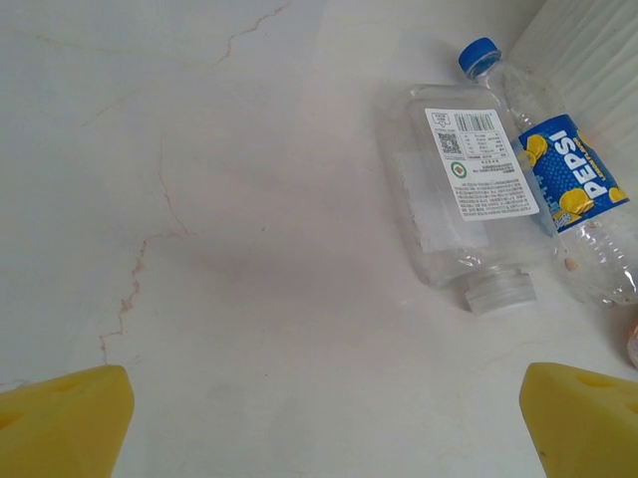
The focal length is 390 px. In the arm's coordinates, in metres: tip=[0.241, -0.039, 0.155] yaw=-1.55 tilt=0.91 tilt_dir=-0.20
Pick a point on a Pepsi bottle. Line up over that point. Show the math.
Pepsi bottle: at (567, 180)
Where the gripper would land: (258, 404)
Gap right in the picture: about 0.203 m
Gap up in the picture: about 0.144 m
Picture right, in the arm's axes = (cos(yaw), sin(yaw)) = (cos(-1.55), sin(-1.55)) = (0.021, -1.000)
Picture up, in the arm's axes = (-sin(yaw), cos(yaw)) = (1.000, 0.021)
Move = gap right * picture right + gap up * picture up = 0.203 * (0.021, -1.000) + 0.144 * (1.000, 0.021) = (0.148, -0.200) m
New position = tip + move = (0.241, -0.039) + (0.148, -0.200) = (0.389, -0.239) m
Distance to move = sqrt(0.148^2 + (-0.200)^2) = 0.249 m
Lined up before the move (within 0.02 m)? 0.249 >= 0.02, so no
